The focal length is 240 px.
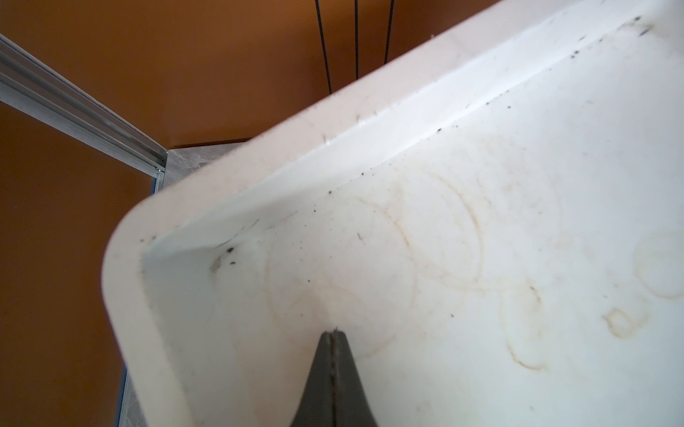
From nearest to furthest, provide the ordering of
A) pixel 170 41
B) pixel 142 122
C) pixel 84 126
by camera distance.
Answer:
1. pixel 170 41
2. pixel 84 126
3. pixel 142 122

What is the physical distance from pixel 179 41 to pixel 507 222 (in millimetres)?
339

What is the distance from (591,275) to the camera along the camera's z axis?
0.092 meters

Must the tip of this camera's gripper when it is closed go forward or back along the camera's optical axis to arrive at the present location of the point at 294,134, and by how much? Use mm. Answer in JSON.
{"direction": "back", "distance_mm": 18}

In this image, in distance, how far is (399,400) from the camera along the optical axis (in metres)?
0.095

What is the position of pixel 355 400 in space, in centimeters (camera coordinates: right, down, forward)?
(0.5, 4.7, 6.3)

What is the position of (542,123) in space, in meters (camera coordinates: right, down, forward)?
(0.091, -0.036, 0.105)

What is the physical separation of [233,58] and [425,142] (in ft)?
0.901

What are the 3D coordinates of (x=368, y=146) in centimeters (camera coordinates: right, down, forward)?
(1.2, -2.3, 9.0)

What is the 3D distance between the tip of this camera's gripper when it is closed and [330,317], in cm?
1.0

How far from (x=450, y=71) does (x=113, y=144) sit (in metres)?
0.492

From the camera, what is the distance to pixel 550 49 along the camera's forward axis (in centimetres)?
9.5

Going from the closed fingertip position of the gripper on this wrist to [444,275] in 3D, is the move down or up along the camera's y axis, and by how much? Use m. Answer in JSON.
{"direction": "up", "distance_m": 0.025}

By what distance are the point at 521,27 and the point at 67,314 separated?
0.494 metres

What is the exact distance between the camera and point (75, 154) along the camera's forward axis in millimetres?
334

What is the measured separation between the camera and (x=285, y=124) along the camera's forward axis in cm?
7.8

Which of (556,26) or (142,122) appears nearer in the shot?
(556,26)

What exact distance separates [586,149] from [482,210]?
0.171 feet

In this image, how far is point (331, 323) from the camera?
10.0cm

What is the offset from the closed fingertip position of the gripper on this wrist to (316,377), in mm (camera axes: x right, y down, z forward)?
(-6, -4, -25)

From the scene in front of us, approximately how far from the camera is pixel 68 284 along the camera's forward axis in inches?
12.12

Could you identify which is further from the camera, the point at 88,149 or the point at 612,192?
the point at 88,149

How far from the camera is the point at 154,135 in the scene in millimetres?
410

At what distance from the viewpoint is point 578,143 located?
103 millimetres

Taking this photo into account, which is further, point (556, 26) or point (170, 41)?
point (170, 41)

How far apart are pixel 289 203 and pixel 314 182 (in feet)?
0.045

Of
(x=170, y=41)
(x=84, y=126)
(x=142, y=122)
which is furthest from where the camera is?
(x=142, y=122)
